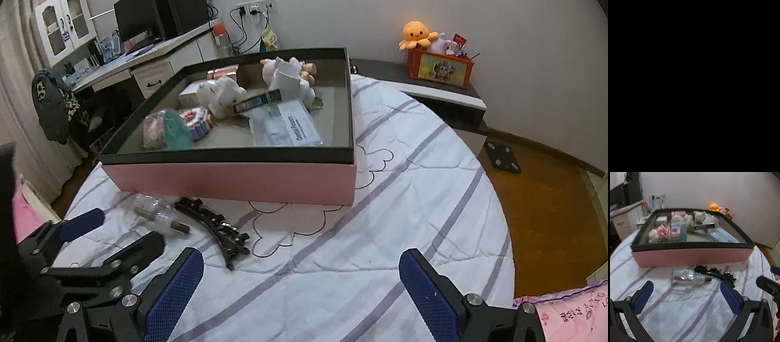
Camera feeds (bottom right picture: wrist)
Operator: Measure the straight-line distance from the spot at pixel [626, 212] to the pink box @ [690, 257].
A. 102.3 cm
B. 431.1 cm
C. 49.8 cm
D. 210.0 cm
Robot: A
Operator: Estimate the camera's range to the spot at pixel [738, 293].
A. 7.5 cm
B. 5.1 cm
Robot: A
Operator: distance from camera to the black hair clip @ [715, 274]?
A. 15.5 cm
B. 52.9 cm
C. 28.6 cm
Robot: A
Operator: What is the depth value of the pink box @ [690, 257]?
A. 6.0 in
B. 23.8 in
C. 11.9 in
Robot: A
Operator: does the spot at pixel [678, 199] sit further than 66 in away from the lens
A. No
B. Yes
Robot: A
